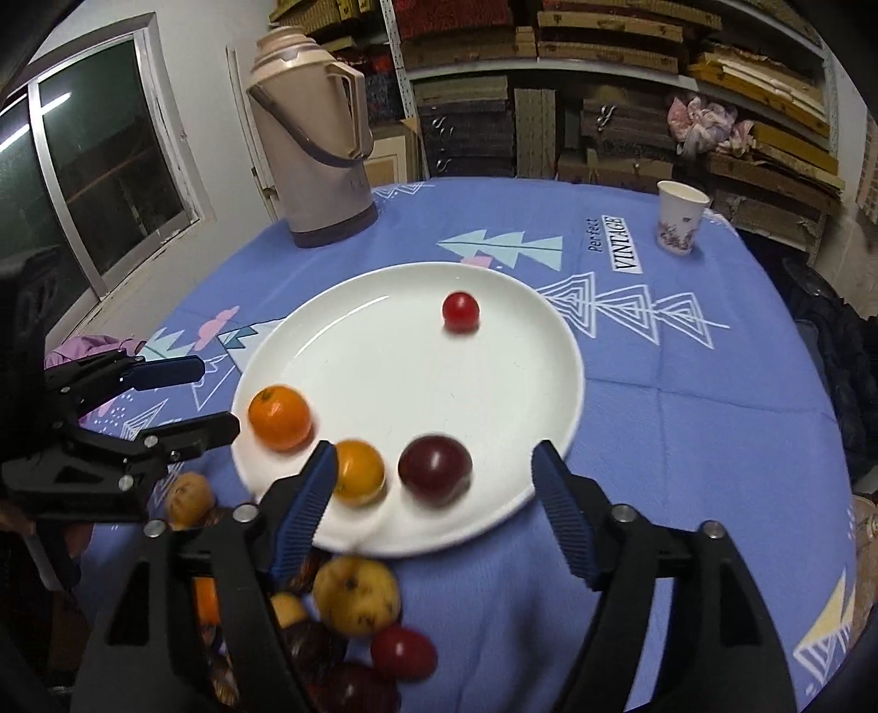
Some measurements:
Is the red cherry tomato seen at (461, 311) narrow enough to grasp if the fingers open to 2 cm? no
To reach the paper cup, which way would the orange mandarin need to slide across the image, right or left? right
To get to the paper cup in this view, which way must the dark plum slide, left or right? right
